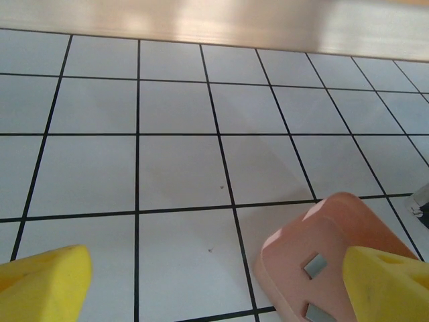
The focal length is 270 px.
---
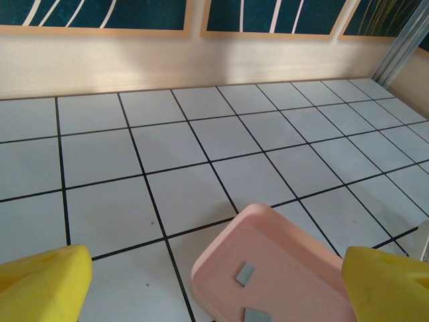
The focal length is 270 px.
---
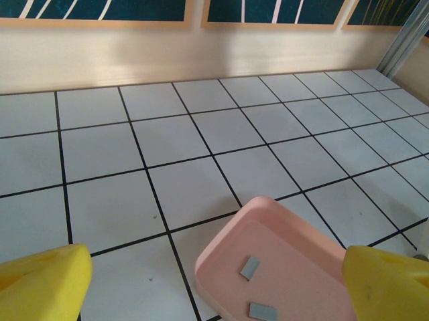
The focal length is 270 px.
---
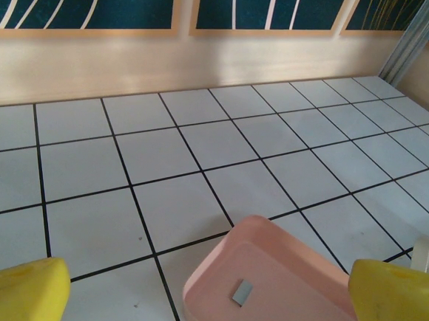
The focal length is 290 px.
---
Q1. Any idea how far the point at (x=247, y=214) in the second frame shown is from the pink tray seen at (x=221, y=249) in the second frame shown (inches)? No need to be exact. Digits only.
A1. 2

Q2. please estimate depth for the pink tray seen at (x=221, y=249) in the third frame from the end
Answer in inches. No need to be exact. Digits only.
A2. 12

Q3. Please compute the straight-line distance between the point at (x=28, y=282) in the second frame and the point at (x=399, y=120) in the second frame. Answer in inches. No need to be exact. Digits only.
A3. 29

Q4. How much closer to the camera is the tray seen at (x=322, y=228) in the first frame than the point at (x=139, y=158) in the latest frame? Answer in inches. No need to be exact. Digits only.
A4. 5

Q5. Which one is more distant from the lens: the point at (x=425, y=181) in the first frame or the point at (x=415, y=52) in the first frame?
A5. point at (x=415, y=52) in the first frame

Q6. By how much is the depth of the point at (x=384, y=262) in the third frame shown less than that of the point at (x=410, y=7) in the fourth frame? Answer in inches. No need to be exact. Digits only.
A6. 24

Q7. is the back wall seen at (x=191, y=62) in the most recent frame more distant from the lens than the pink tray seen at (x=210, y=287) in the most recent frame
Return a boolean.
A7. True

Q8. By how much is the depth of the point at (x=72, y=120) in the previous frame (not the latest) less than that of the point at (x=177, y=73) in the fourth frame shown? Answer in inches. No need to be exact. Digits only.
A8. 5

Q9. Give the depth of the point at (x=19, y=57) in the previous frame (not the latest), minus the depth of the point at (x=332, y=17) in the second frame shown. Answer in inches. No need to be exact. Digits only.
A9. -7

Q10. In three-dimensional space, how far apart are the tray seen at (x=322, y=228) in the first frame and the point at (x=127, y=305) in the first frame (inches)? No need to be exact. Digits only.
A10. 8

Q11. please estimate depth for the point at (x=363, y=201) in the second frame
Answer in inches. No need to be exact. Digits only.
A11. 16

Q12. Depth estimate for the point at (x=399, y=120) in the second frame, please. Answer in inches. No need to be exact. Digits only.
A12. 24

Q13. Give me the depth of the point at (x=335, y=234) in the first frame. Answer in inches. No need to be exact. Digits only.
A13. 11

